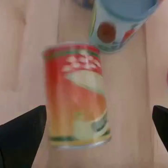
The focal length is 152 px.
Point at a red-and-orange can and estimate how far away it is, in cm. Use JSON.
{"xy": [76, 95], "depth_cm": 13.7}
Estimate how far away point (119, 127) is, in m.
0.20
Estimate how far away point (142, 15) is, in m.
0.15
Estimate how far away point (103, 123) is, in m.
0.14
